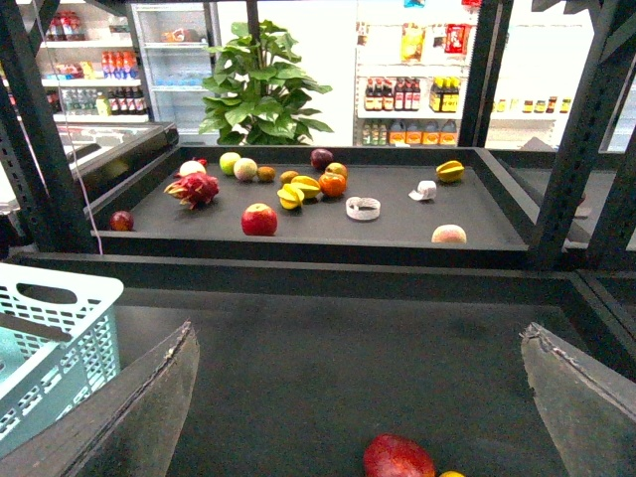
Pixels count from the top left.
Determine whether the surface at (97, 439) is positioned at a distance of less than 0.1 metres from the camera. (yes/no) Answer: Yes.
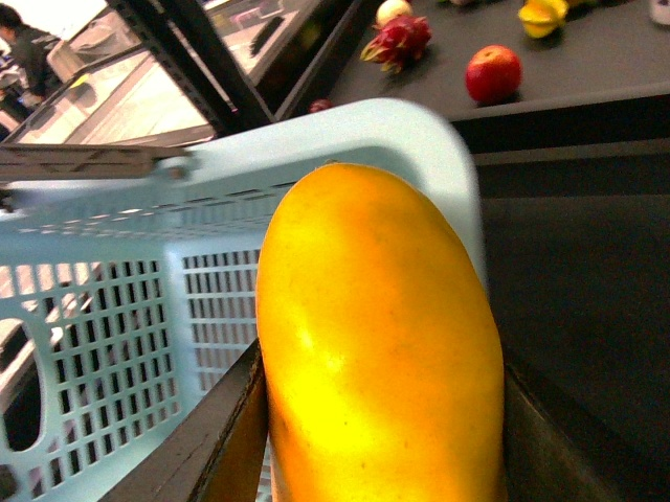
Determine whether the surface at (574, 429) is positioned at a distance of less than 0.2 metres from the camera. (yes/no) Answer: Yes.
